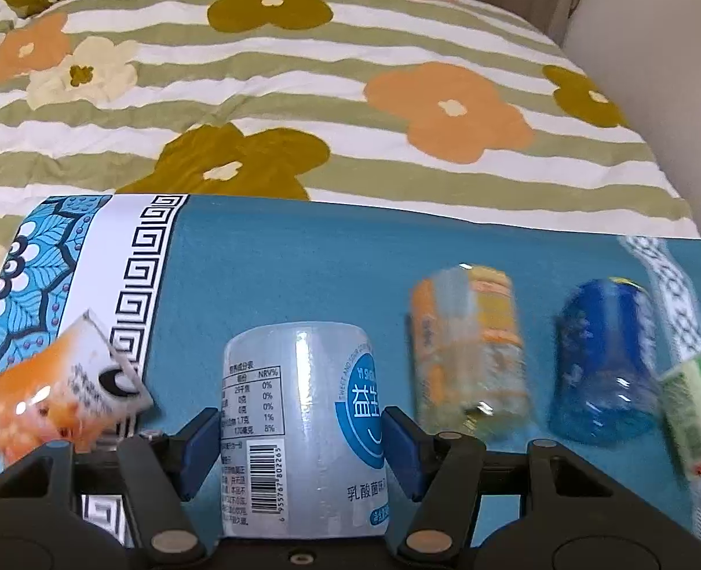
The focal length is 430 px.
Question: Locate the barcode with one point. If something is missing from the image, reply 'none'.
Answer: (265, 479)

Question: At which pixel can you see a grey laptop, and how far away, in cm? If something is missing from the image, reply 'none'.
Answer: none

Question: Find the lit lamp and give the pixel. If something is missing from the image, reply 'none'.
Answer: none

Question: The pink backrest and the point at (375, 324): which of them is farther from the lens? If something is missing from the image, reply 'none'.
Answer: none

